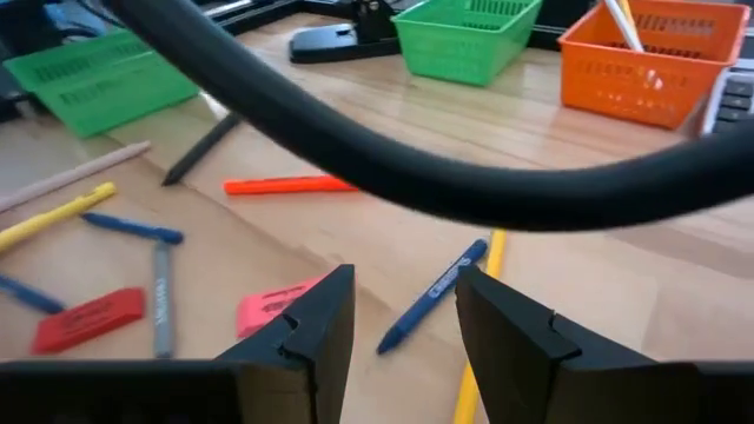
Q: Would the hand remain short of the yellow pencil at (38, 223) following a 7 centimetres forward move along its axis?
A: yep
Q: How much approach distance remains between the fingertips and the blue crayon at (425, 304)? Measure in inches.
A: around 2.7 inches
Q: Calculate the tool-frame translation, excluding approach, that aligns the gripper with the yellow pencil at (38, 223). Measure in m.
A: left: 0.239 metres, down: 0.041 metres
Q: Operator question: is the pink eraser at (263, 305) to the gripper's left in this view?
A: yep
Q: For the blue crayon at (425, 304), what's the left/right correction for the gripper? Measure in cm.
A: right: 1.5 centimetres
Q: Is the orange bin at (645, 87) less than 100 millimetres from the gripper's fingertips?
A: nope
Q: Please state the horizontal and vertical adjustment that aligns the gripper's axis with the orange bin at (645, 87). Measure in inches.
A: right: 7.6 inches, up: 1.7 inches
